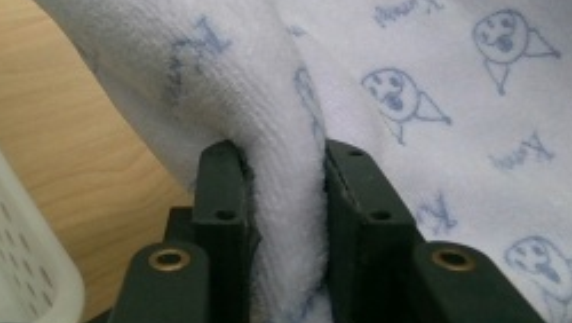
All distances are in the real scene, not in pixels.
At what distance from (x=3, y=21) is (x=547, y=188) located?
1.147 ft

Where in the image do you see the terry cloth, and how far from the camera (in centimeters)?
(385, 51), 16.3 centimeters

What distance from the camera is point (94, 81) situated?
12.46 inches

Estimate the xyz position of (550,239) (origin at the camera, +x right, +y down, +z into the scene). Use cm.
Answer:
(7.3, 2.2, 14.7)

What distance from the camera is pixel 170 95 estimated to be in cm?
9.6

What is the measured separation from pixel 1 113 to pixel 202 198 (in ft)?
0.835

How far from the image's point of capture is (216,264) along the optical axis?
76 mm

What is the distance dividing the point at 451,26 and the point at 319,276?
11.6 centimetres

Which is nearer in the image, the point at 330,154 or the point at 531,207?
the point at 330,154

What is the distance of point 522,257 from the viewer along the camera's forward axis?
0.137 metres

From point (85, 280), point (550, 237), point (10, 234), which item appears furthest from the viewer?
point (85, 280)

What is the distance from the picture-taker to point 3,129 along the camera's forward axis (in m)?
0.271

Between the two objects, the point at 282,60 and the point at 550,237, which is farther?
the point at 550,237

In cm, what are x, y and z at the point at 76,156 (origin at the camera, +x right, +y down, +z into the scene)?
(-11.9, -0.3, 27.1)

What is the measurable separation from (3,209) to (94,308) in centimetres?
7.1

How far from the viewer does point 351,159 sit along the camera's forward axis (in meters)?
0.095

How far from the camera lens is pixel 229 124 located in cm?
9.5

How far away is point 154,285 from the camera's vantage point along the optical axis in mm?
64
